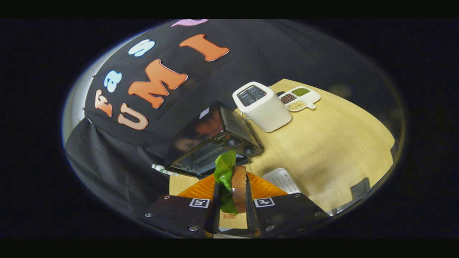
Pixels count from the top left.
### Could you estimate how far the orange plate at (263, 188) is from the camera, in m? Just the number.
0.097

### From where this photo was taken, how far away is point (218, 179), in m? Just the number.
0.116

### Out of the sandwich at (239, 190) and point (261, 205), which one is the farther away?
sandwich at (239, 190)

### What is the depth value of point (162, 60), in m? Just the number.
0.431

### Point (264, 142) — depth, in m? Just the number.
0.365

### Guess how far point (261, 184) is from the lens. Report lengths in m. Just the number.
0.105

